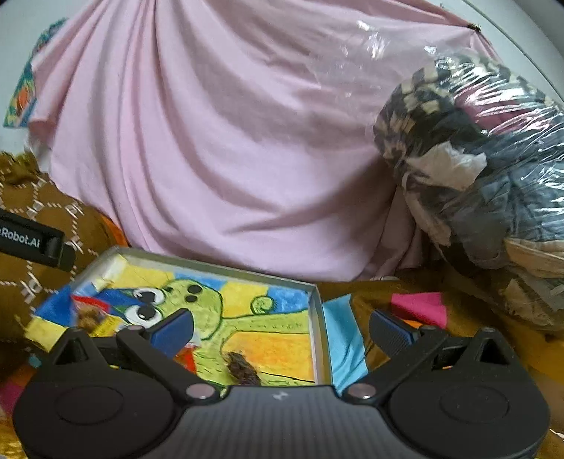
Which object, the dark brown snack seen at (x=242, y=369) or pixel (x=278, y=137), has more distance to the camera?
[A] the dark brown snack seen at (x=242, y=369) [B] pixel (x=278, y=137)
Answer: B
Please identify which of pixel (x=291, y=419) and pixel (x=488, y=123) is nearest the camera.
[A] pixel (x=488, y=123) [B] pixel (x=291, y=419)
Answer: B
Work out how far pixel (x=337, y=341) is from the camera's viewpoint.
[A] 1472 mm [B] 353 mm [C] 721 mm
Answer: B
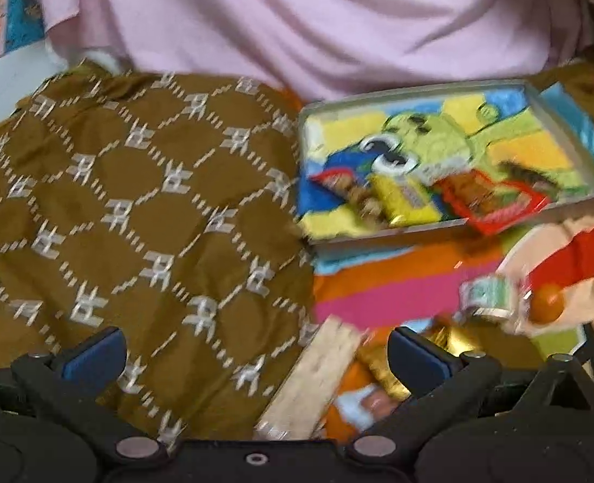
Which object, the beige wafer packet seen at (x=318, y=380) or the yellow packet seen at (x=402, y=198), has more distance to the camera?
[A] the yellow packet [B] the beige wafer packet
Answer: A
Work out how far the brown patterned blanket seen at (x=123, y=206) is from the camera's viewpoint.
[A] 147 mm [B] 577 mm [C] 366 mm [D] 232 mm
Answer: C
